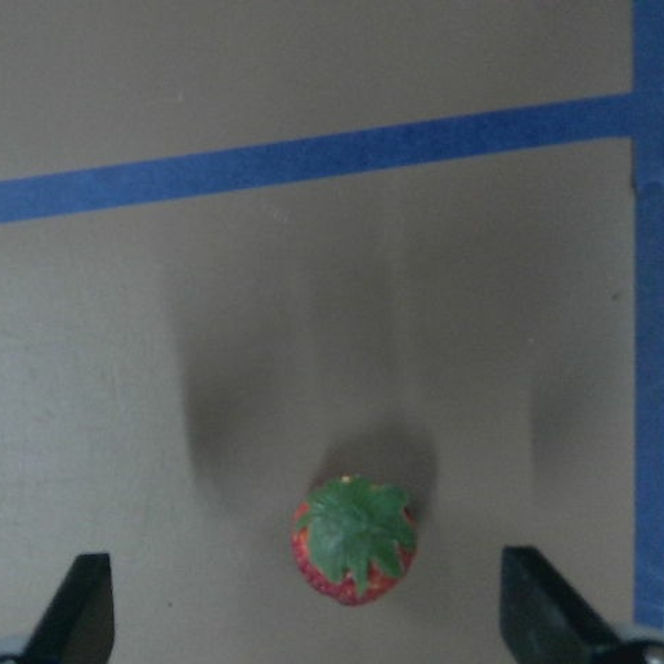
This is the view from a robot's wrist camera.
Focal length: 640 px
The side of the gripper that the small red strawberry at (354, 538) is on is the right.
